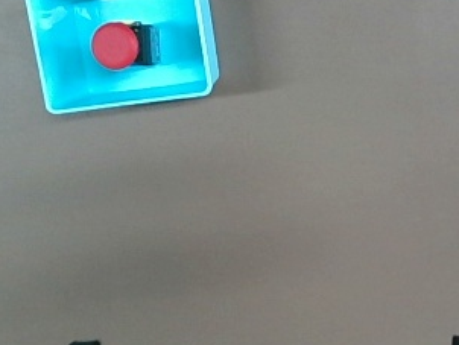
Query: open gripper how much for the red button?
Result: 0.038 metres
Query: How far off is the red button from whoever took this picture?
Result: 0.479 metres
